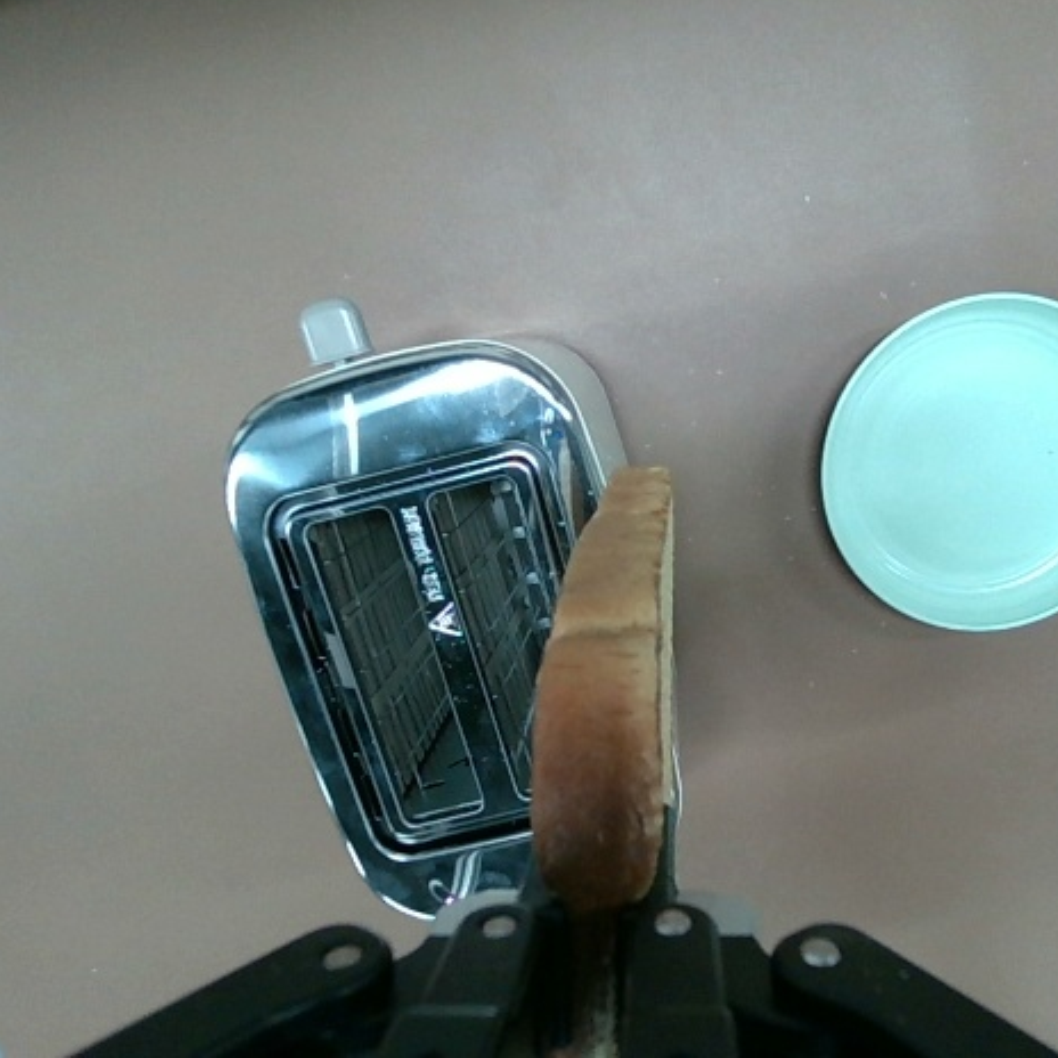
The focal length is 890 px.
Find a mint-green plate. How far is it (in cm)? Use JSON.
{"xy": [990, 459], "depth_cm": 52.9}
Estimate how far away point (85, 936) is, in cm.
59.6
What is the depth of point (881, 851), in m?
0.589
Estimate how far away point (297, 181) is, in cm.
49.6
